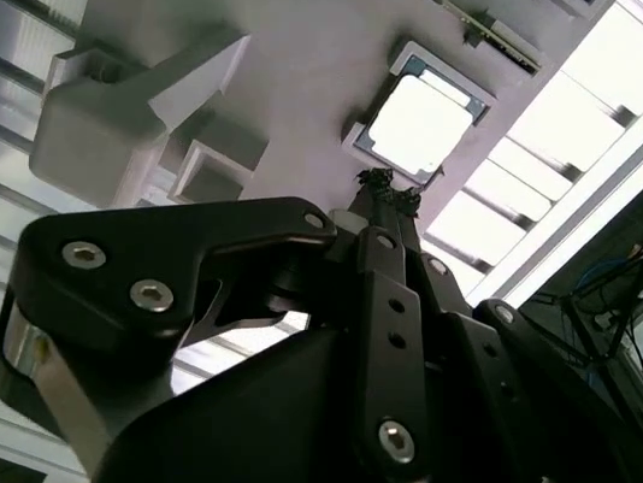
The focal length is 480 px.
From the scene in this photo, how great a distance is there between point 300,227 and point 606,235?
1331mm

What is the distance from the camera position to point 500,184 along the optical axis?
0.28 meters

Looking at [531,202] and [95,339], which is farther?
[531,202]

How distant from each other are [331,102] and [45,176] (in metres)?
0.16

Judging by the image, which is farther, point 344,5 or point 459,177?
point 459,177

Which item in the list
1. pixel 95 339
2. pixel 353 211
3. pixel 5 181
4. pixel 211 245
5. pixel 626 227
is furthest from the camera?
pixel 626 227

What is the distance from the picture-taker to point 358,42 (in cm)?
23.9

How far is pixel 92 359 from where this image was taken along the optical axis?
7.3 centimetres

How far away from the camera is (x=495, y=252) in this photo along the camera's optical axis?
30.4cm

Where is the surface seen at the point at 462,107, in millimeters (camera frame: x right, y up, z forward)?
(72, 68, 238)

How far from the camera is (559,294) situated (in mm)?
1306

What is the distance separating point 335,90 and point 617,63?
14.7cm

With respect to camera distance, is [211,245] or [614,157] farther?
[614,157]

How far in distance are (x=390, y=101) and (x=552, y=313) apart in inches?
46.52

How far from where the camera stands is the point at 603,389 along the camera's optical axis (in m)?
0.99

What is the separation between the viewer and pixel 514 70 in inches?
8.60

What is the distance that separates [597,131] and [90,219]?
0.877 feet

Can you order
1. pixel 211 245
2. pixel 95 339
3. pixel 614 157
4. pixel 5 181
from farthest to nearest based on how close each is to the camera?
1. pixel 5 181
2. pixel 614 157
3. pixel 211 245
4. pixel 95 339

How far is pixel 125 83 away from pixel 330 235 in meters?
0.08

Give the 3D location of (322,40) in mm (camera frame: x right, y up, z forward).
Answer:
(1, 101, 240)

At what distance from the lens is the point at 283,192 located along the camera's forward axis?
0.29 meters

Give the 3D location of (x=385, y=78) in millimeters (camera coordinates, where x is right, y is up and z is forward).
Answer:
(34, 84, 246)

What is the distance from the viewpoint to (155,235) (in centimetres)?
8.8
